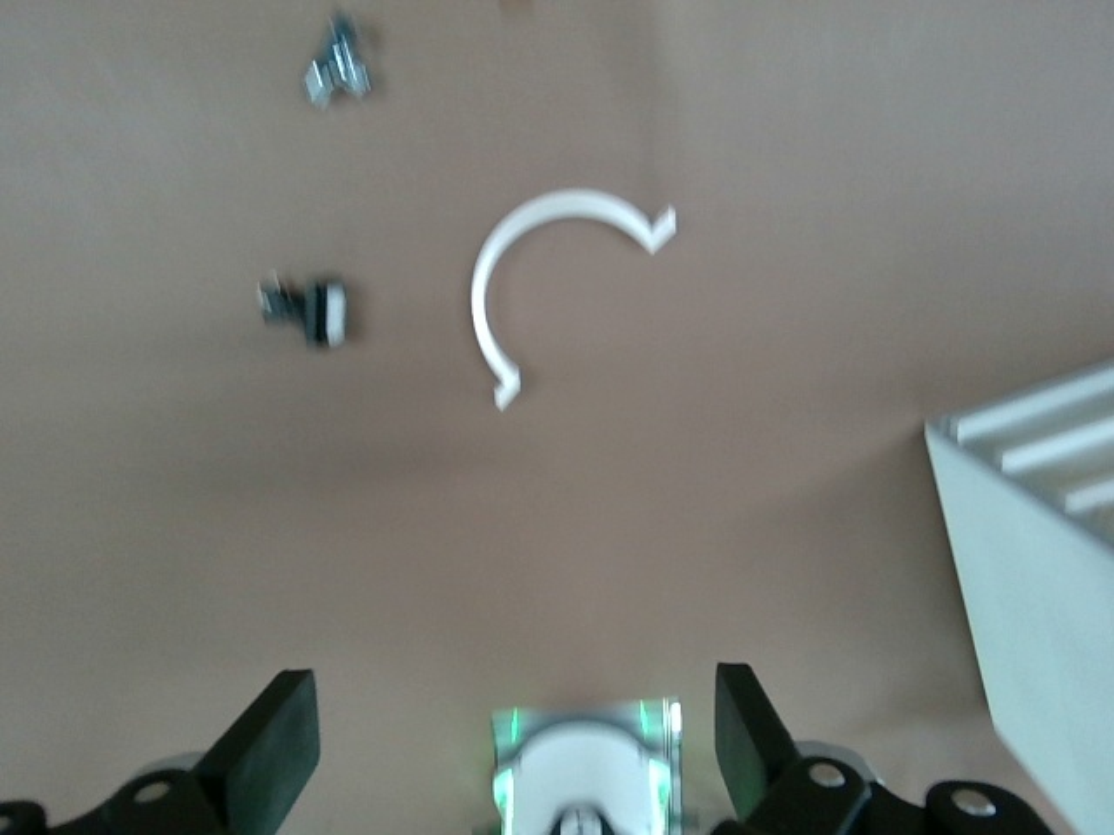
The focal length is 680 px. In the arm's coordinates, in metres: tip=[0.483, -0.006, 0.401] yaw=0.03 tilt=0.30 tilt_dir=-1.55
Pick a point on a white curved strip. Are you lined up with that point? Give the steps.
White curved strip: pixel (582, 204)
Where the gripper would land: (548, 312)
Offset right in the picture ≈ 0.028 m
Offset up in the picture ≈ 0.083 m
Picture right, in the arm's axes = (cos(yaw), sin(yaw)) = (cos(0.03), sin(0.03)) = (1.000, 0.030)
Picture up, in the arm's axes = (-sin(yaw), cos(yaw)) = (-0.030, 1.000)
Move = offset right · picture right + offset up · picture up = 0.028 · (1.000, 0.030) + 0.083 · (-0.030, 1.000) = (0.026, 0.084) m
New position = tip + move = (0.483, -0.006) + (0.026, 0.084) = (0.509, 0.078) m
Distance to move = √(0.026² + 0.084²) = 0.088 m
Lined up (within 0.02 m)? 0.088 ≥ 0.02, so no
